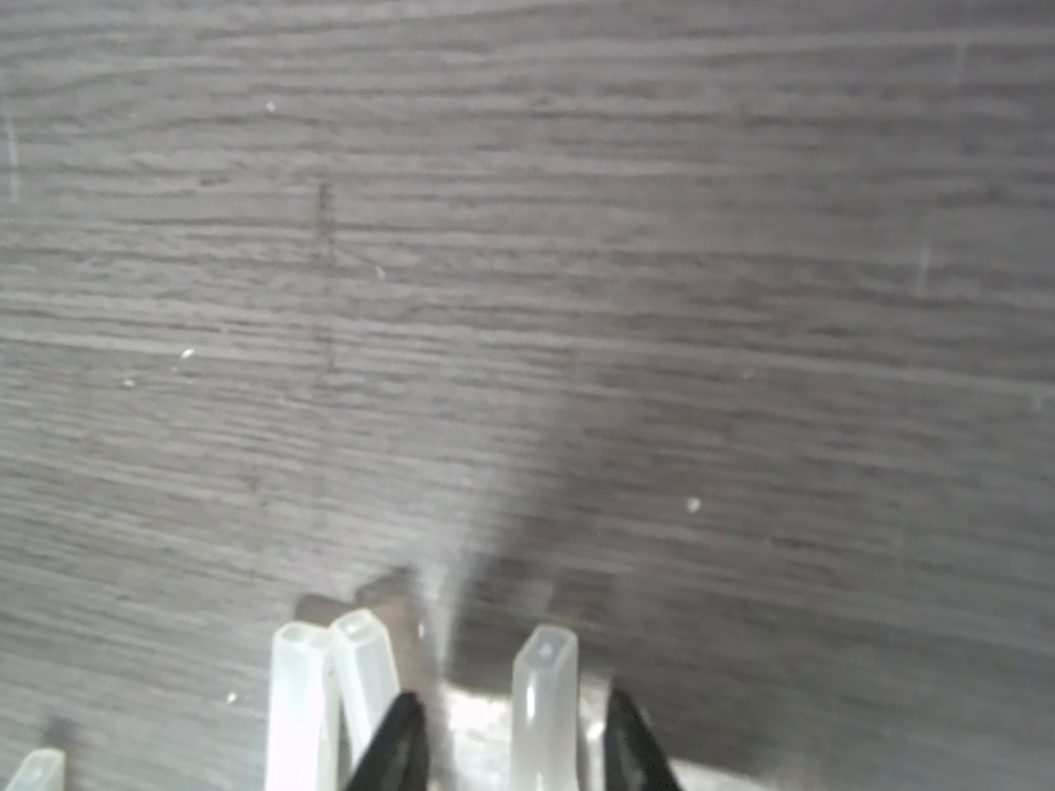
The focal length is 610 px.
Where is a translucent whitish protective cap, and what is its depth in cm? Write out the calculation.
Location: (545, 669)
Edge pixels: (509, 767), (576, 771)
Span in the image = sqrt((576 - 509)^2 + (771 - 767)^2) = 67 px
Real span: about 1.0 cm
Depth = focal length * real span / span in the image = 610 * 1.0 / 67 = 9.1 cm
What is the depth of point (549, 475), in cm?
9.5
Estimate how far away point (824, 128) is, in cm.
7.8
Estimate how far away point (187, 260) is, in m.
0.105
